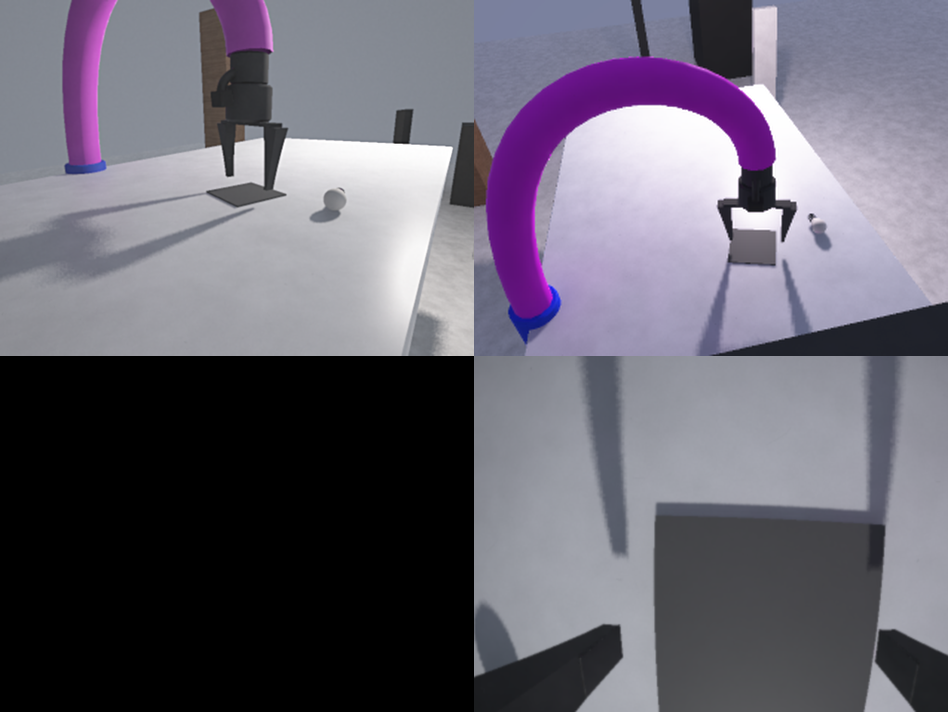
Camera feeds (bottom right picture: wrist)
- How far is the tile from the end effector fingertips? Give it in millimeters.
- ~21 mm
